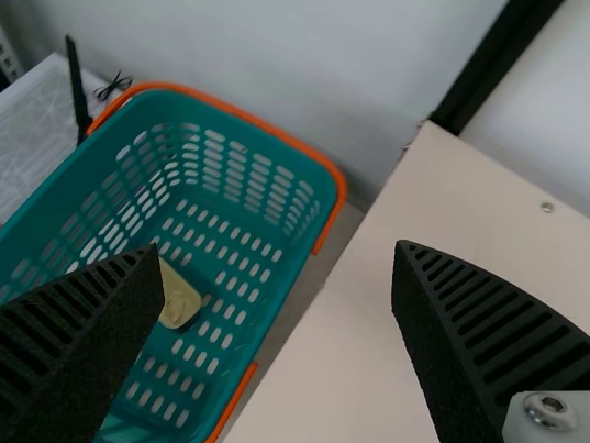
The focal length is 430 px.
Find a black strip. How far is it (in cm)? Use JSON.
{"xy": [529, 10], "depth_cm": 35.4}
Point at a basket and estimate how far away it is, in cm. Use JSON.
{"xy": [185, 173], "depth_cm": 62.6}
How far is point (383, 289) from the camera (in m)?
0.402
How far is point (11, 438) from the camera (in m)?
0.068
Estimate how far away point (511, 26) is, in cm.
37.0
